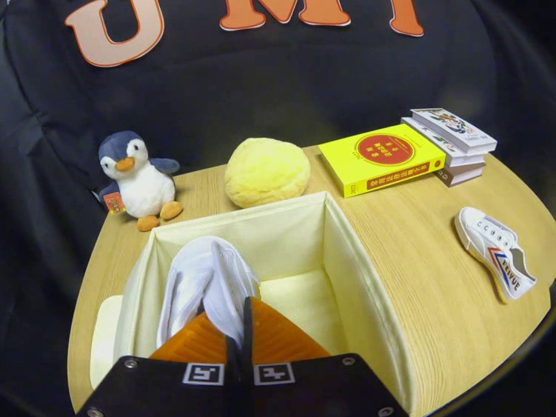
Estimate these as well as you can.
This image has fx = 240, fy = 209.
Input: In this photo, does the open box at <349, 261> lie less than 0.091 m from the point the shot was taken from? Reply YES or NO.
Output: NO.
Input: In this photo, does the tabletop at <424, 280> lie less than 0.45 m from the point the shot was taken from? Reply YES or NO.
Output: YES.
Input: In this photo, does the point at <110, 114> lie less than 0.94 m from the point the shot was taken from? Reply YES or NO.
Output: YES.
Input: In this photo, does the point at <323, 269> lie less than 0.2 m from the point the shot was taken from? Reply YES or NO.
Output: NO.
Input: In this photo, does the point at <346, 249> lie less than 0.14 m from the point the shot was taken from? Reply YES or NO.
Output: NO.
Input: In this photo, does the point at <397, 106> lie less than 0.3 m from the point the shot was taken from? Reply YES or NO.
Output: NO.
